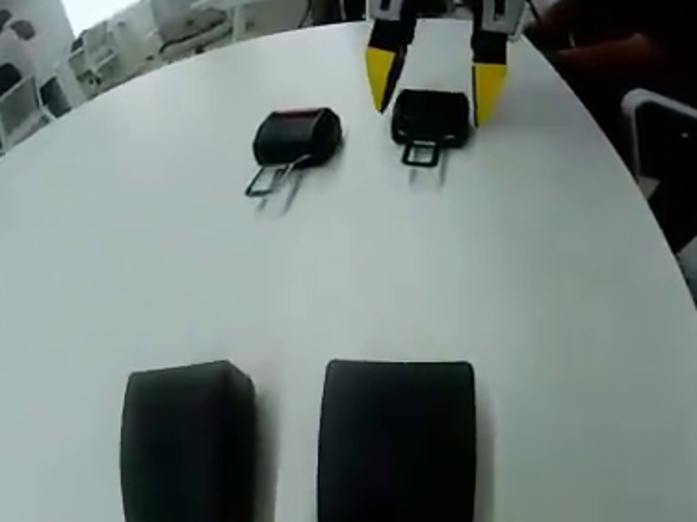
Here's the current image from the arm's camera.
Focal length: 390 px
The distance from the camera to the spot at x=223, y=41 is 206.3 centimeters.
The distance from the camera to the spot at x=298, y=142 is 23.9 centimeters.
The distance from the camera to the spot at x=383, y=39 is 23.9 centimeters.
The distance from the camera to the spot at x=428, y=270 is 18.0 centimeters.
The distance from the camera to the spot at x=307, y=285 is 18.3 centimeters.
